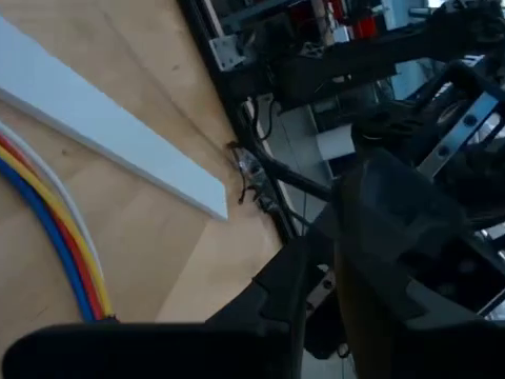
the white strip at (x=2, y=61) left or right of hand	left
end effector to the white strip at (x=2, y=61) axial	11.7 cm
